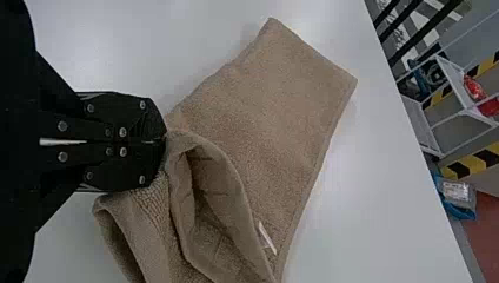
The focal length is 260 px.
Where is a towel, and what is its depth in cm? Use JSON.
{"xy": [200, 228], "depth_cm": 21.6}
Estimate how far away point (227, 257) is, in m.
0.214
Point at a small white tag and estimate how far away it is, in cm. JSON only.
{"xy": [265, 236], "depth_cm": 23.6}
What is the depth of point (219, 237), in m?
0.217
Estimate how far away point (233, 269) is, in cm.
21.2
